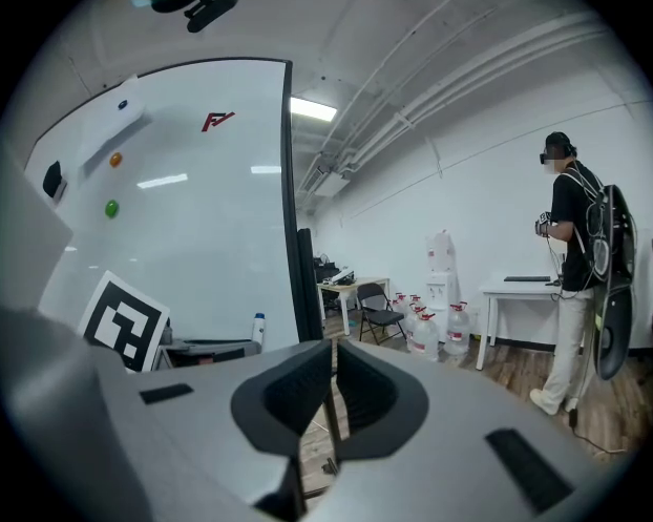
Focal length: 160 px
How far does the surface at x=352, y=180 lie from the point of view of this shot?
3.41 m.

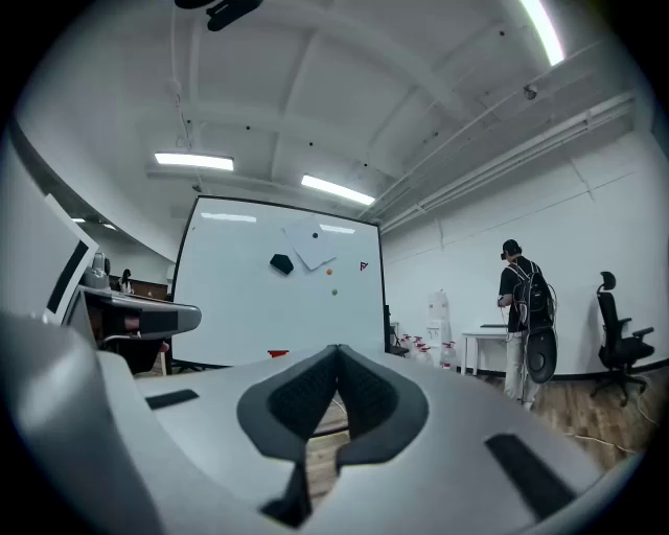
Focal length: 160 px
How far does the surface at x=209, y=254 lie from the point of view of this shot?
0.69 m.

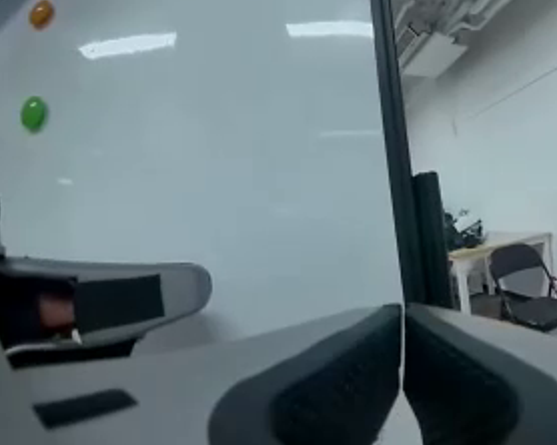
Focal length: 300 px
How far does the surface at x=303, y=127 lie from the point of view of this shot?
0.25 m.

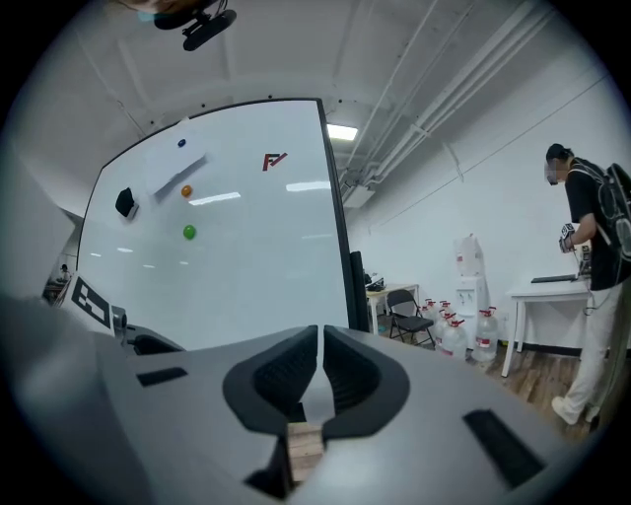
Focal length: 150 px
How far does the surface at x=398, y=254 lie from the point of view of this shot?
2.81 m.

